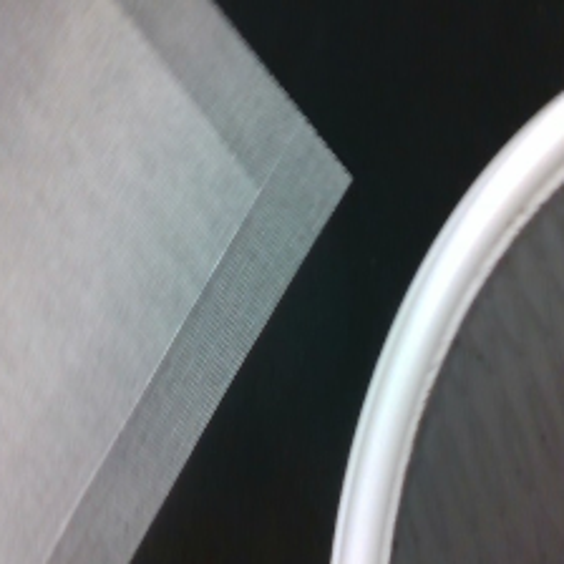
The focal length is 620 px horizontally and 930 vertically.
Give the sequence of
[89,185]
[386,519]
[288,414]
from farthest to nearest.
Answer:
[89,185], [288,414], [386,519]

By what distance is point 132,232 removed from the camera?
0.417m

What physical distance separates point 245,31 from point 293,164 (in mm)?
72

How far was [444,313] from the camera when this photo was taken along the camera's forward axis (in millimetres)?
208

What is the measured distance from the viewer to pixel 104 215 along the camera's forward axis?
421 mm

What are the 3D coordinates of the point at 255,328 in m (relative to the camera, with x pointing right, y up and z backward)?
(-0.023, -0.020, -0.400)

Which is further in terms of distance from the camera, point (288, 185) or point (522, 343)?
point (288, 185)

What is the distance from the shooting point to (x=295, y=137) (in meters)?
0.411

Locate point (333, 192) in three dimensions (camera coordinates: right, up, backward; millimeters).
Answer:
(28, 40, -404)

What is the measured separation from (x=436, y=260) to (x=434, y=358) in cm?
2.2

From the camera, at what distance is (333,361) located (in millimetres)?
392

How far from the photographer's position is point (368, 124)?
40.6 centimetres

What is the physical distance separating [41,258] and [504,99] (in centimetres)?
31.3

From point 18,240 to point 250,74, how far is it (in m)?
0.175

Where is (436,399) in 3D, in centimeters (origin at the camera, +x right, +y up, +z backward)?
(5.0, -2.6, -21.1)

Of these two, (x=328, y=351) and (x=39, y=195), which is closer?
(x=328, y=351)

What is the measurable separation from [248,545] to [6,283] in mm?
202

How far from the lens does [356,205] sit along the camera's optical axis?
40.1cm

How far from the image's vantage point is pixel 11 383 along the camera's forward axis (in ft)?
1.363

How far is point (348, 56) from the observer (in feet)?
1.353

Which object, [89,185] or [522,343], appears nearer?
[522,343]

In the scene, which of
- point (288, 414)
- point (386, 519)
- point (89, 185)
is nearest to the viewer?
point (386, 519)

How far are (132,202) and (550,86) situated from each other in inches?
10.86
